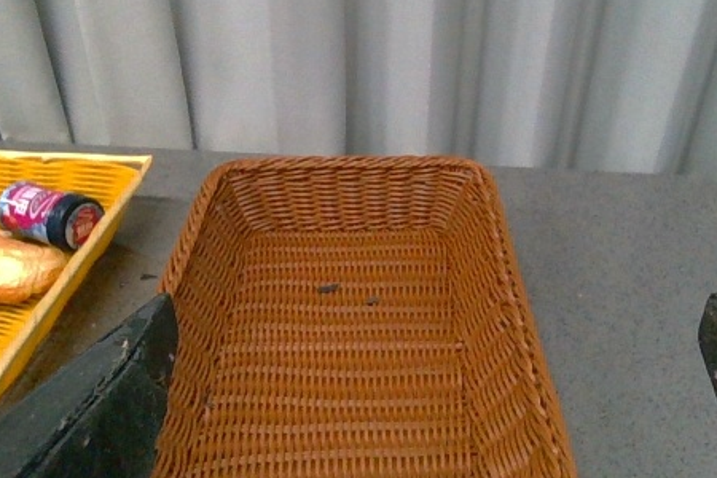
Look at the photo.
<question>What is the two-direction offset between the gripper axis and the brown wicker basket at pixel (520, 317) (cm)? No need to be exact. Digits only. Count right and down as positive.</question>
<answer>[8, 21]</answer>
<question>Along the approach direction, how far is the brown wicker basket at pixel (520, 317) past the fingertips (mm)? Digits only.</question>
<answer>222</answer>
